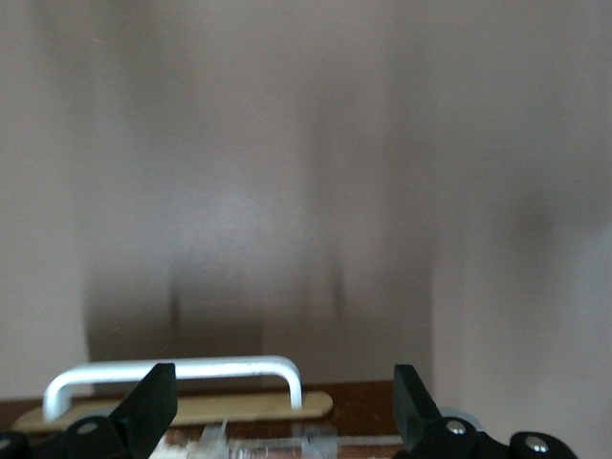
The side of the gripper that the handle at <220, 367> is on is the left.
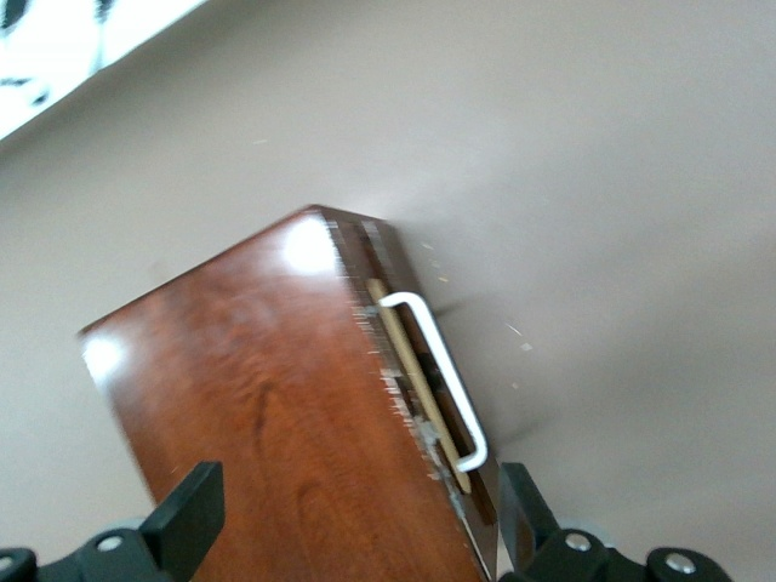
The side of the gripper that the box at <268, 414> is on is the left.
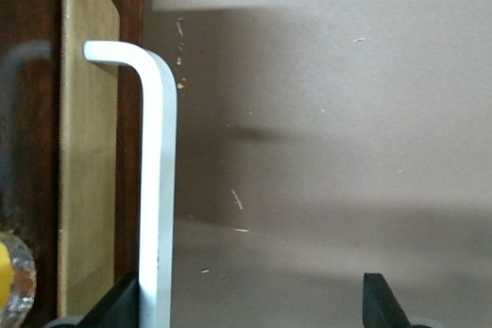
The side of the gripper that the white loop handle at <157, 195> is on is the left.
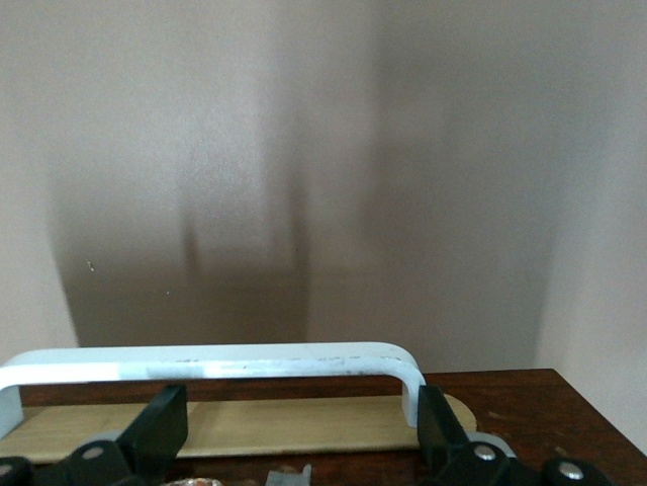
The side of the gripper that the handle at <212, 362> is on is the left.
